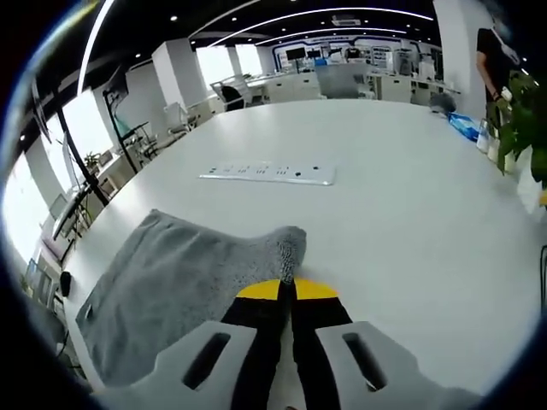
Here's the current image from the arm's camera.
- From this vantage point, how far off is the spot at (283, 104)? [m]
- 0.750 metres
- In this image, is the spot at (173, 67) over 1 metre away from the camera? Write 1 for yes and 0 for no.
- 1
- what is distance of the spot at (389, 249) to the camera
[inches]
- 6.6 inches
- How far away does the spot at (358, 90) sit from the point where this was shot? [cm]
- 171.5 centimetres
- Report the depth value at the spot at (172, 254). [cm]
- 21.6 centimetres
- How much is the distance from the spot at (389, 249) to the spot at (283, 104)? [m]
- 0.772 metres
